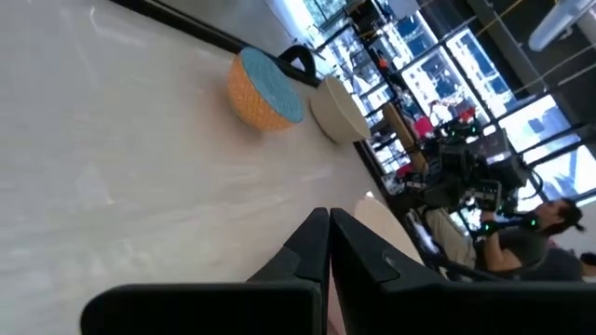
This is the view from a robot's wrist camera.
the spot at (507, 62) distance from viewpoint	348.5cm
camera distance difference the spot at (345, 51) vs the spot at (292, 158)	337.3cm
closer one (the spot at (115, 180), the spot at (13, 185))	the spot at (13, 185)
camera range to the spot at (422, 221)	77.1cm
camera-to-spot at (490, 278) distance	67.2cm
